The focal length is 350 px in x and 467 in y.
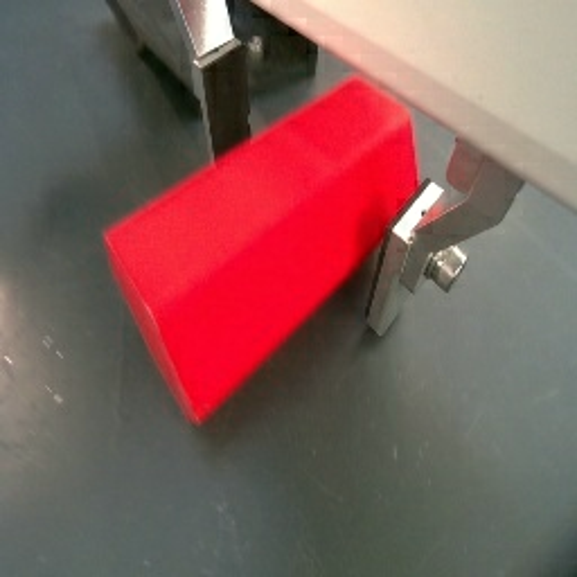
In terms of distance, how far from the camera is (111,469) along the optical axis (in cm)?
10.7

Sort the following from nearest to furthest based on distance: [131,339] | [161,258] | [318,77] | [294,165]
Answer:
[161,258], [294,165], [131,339], [318,77]

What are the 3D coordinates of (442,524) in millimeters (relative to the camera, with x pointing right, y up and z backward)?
(47, -52, -102)

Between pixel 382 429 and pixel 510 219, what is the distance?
4.20 inches

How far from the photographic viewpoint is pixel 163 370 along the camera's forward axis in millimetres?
110

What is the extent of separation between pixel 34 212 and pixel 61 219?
14 millimetres

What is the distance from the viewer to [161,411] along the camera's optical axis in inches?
4.57

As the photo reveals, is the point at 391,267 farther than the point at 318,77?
No

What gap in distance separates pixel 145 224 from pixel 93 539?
0.068 m

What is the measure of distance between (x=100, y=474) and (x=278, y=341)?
62 mm

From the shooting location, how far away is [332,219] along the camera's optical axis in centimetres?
10.8

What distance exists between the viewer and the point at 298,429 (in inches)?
4.50

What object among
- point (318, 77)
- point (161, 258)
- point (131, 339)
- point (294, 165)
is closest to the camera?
point (161, 258)

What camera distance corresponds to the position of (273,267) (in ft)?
0.321

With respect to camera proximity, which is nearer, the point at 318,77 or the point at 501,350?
the point at 501,350

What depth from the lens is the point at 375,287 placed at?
0.414 feet

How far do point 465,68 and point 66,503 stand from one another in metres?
0.129

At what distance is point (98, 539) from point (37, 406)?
0.042 meters

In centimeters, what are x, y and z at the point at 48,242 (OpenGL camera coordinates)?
(-10.1, 1.5, -15.0)

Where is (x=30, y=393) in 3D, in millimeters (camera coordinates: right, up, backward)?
(-85, -27, -118)

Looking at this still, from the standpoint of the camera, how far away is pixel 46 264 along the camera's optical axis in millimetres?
144

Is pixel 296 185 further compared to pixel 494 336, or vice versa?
pixel 494 336

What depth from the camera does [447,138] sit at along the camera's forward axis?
19.3 centimetres
